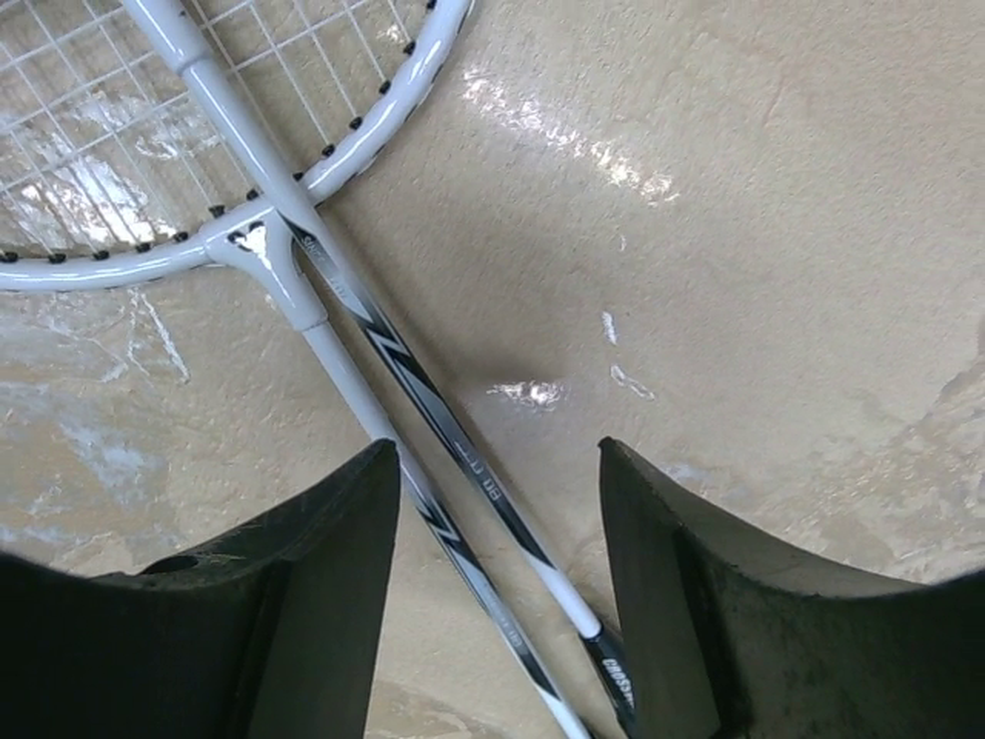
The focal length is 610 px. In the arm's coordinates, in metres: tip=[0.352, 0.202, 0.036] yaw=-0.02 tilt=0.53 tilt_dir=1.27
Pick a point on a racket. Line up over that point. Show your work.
Racket: pixel (182, 160)
Where the gripper would land: (486, 412)
Error right in the picture ≈ -0.068 m
Error up in the picture ≈ 0.068 m
Picture right, in the arm's axes = (cos(yaw), sin(yaw)) = (cos(-0.02), sin(-0.02)) = (1.000, -0.020)
Picture up, in the arm's axes = (-sin(yaw), cos(yaw)) = (0.020, 1.000)
Move = error right * picture right + error up * picture up = -0.068 * (1.000, -0.020) + 0.068 * (0.020, 1.000) = (-0.067, 0.069) m
Target = tip + move = (0.352, 0.202) + (-0.067, 0.069) = (0.285, 0.271) m
Distance to move = sqrt((-0.067)^2 + 0.069^2) = 0.096 m
Lined up already (within 0.02 m)? 0.096 >= 0.02, so no
